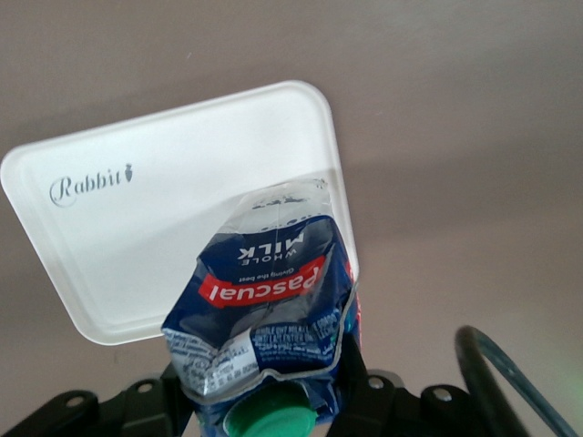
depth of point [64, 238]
34.5 centimetres
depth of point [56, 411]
10.0 centimetres
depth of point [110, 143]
31.7 centimetres
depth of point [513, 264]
37.6 centimetres
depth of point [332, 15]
29.3 centimetres
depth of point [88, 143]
31.6 centimetres
